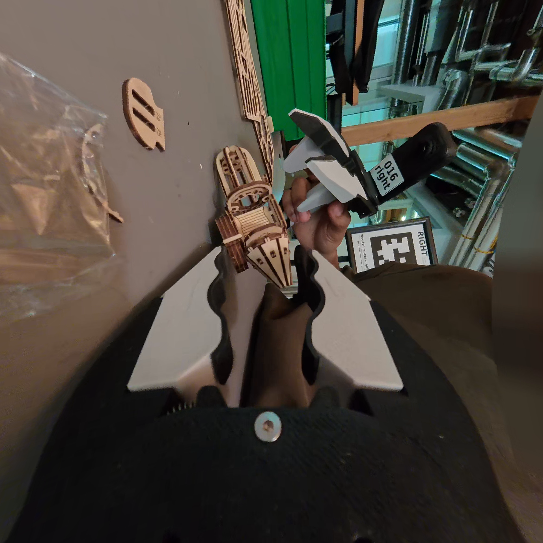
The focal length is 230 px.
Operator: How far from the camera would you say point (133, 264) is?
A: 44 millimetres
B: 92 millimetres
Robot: B: 92 millimetres
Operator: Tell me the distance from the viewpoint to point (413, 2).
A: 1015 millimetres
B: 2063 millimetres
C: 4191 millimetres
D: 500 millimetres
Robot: C: 4191 millimetres
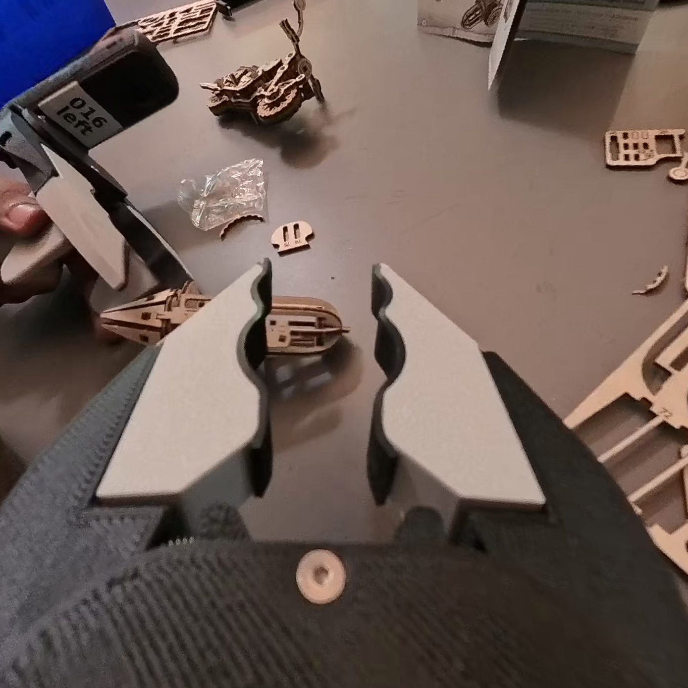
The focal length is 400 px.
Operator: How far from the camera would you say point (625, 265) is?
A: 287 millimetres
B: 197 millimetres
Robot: B: 197 millimetres
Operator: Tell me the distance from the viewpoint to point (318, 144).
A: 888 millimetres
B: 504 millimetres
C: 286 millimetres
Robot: C: 286 millimetres
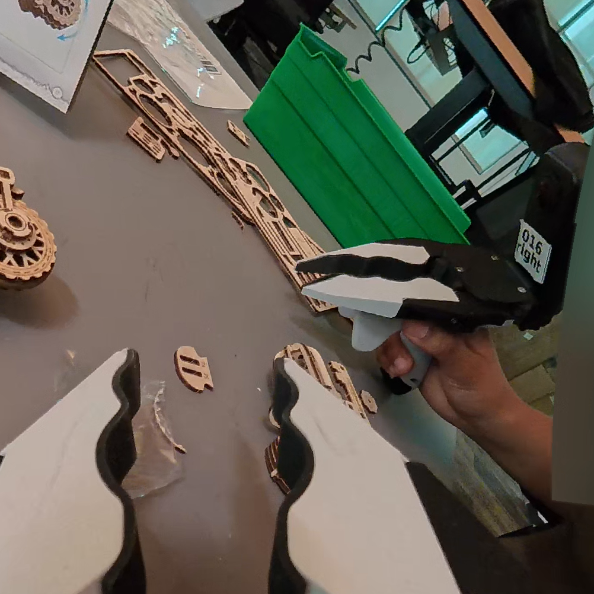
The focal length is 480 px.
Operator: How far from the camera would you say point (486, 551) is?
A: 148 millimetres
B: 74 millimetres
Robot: B: 74 millimetres
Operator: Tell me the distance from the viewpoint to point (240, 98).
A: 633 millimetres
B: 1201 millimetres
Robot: A: 633 millimetres
